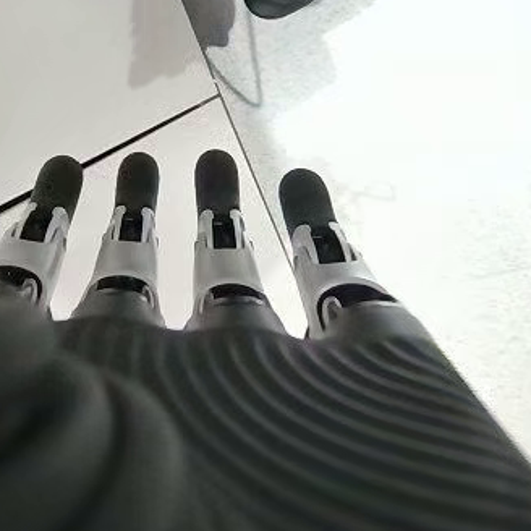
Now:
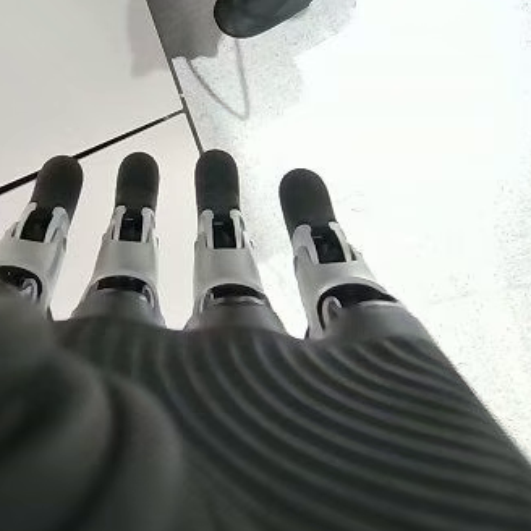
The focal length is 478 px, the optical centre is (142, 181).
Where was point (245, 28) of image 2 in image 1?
[275, 8]
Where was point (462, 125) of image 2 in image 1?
[507, 94]
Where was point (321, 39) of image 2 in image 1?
[355, 15]
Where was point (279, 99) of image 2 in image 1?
[313, 79]
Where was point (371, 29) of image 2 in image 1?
[407, 2]
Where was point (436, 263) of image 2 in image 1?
[484, 237]
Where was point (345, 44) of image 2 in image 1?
[380, 18]
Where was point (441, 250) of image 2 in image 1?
[489, 223]
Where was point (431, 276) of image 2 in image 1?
[480, 250]
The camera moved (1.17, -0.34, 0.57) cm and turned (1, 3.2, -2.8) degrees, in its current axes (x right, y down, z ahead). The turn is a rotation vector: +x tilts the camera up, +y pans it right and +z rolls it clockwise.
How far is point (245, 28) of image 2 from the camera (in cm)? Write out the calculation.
Same point in image 1: (275, 8)
Lens distortion: small
Corrected for the turn = (275, 8) rotated by (-1, -3.2, 2.8) degrees = (254, 26)
Shift in x = 254 - 245 = 9 px, too small to triangulate
Estimated depth: about 52.0 cm
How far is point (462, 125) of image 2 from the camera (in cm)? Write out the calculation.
Same point in image 1: (507, 94)
Lens distortion: small
Corrected for the turn = (507, 94) rotated by (-1, -3.2, 2.8) degrees = (469, 122)
Shift in x = 469 - 462 = 7 px, too small to triangulate
Estimated depth: about 49.4 cm
